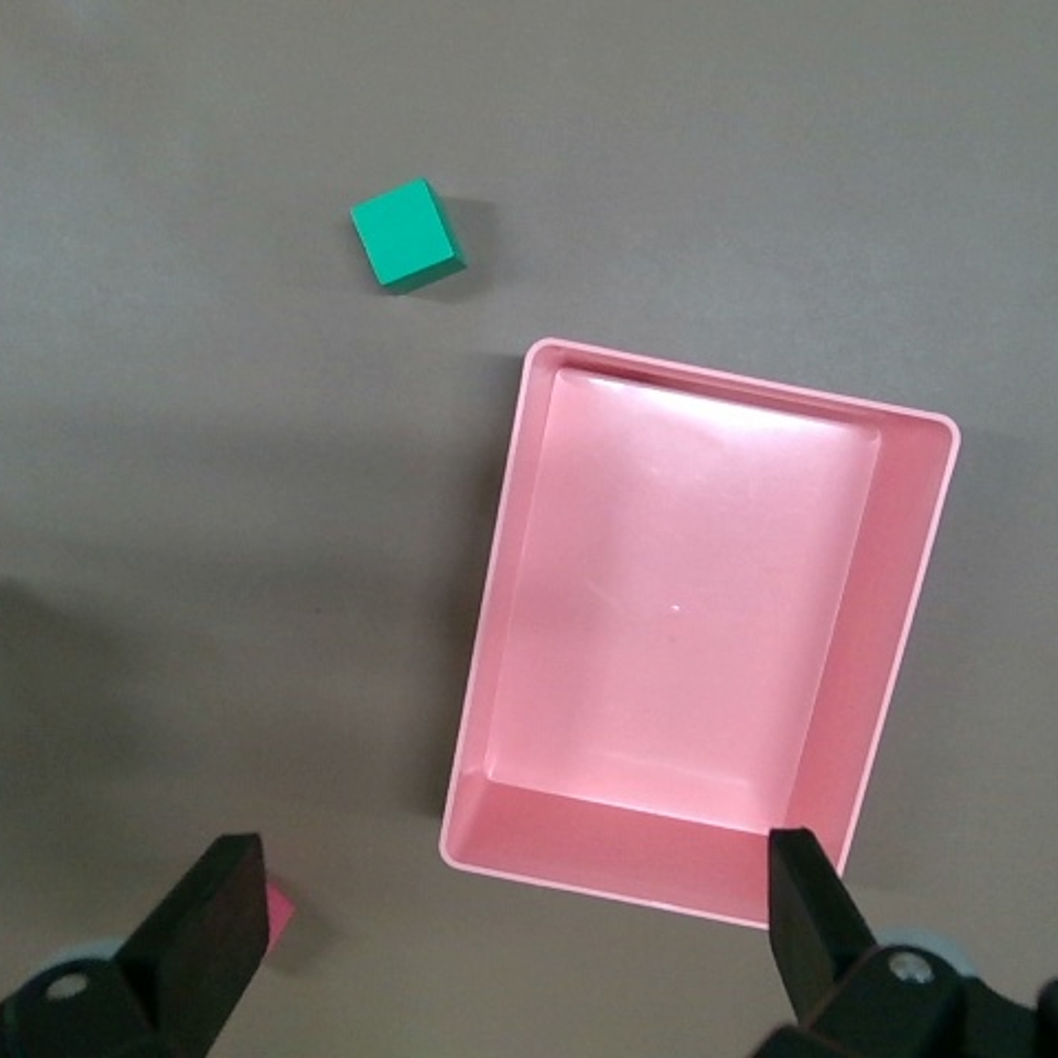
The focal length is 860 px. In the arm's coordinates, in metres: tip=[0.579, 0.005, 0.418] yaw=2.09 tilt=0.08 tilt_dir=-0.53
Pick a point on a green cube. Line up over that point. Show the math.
Green cube: pixel (404, 230)
Going straight down, the gripper lands at: (593, 524)
Error right in the picture ≈ -0.110 m
Error up in the picture ≈ 0.185 m
Picture right, in the arm's axes = (cos(yaw), sin(yaw)) = (cos(2.09), sin(2.09)) = (-0.496, 0.868)
Picture up, in the arm's axes = (-sin(yaw), cos(yaw)) = (-0.868, -0.496)
Move = error right × picture right + error up × picture up = -0.110 × (-0.496, 0.868) + 0.185 × (-0.868, -0.496) = (-0.106, -0.187) m
Goal = tip + move = (0.579, 0.005) + (-0.106, -0.187) = (0.473, -0.182) m
Distance to move = √((-0.106)² + (-0.187)²) = 0.215 m
Lined up already (within 0.02 m)? 0.215 ≥ 0.02, so no
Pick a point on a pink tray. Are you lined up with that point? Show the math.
Pink tray: pixel (713, 538)
Going straight down, the gripper lands at: (593, 524)
Error right in the picture ≈ 0.081 m
Error up in the picture ≈ -0.009 m
Picture right, in the arm's axes = (cos(yaw), sin(yaw)) = (cos(2.09), sin(2.09)) = (-0.496, 0.868)
Picture up, in the arm's axes = (-sin(yaw), cos(yaw)) = (-0.868, -0.496)
Move = error right × picture right + error up × picture up = 0.081 × (-0.496, 0.868) + (-0.009) × (-0.868, -0.496) = (-0.032, 0.075) m
Goal = tip + move = (0.579, 0.005) + (-0.032, 0.075) = (0.547, 0.080) m
Distance to move = √((-0.032)² + 0.075²) = 0.082 m
Lined up (within 0.02 m)? 0.082 ≥ 0.02, so no
